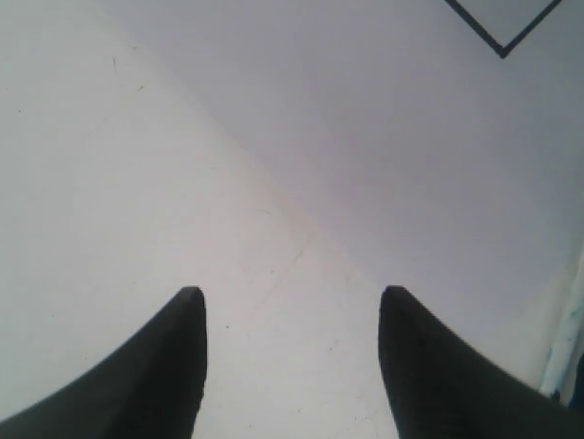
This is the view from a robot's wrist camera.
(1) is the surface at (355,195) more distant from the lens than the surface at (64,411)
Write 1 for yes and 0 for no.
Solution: 1
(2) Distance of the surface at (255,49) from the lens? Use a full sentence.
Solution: The surface at (255,49) sits 7.6 inches from the camera.
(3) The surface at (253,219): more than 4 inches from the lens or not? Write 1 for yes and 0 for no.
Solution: 1
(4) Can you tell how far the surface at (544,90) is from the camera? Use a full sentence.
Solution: From the lens, the surface at (544,90) is about 7.2 inches away.
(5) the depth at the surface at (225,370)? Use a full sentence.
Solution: The distance between the lens and the surface at (225,370) is 8.2 inches.
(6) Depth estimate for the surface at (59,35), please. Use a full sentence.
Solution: Looking through the camera, the surface at (59,35) is about 8.0 inches away.
